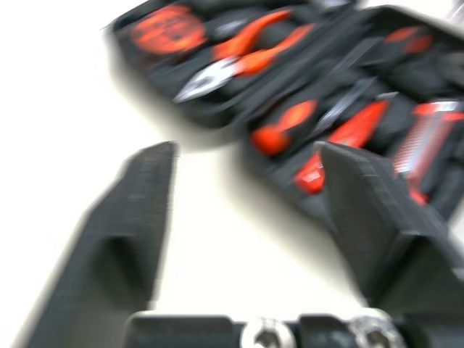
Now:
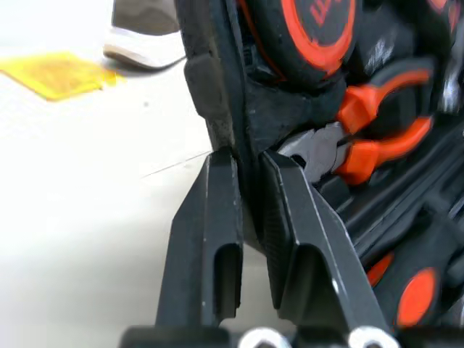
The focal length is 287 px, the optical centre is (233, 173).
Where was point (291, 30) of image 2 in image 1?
out of view
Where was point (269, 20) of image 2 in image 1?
out of view
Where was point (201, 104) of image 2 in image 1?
moved
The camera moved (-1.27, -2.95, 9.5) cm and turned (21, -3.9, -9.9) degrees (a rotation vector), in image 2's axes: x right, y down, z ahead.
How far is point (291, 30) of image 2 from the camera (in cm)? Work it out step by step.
Match in image 1: out of view, so can't triangulate
Depth ≈ 8.5 cm
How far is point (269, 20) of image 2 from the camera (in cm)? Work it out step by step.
Match in image 1: out of view, so can't triangulate
Depth ≈ 8.1 cm
